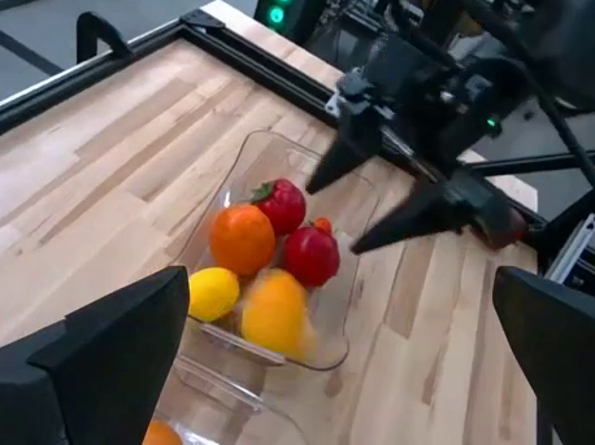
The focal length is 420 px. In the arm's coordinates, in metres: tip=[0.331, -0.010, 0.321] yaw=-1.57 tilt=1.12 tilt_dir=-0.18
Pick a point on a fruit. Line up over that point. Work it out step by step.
Fruit: pixel (274, 312)
Going straight down, the gripper lands: below the image
Gap right in the image ≈ 0.051 m
Gap up in the image ≈ 0.140 m
Image right, in the arm's axes = (cos(yaw), sin(yaw)) = (cos(-1.57), sin(-1.57)) = (0.001, -1.000)
Image up, in the arm's axes = (-sin(yaw), cos(yaw)) = (1.000, 0.001)
Move = gap right × image right + gap up × image up = 0.051 × (0.001, -1.000) + 0.140 × (1.000, 0.001) = (0.140, -0.051) m
Target = tip + move = (0.331, -0.010) + (0.140, -0.051) = (0.471, -0.061) m
Distance to move = √(0.140² + (-0.051)²) = 0.149 m
Lined up to begin with (within 0.02 m)? 0.149 ≥ 0.02, so no
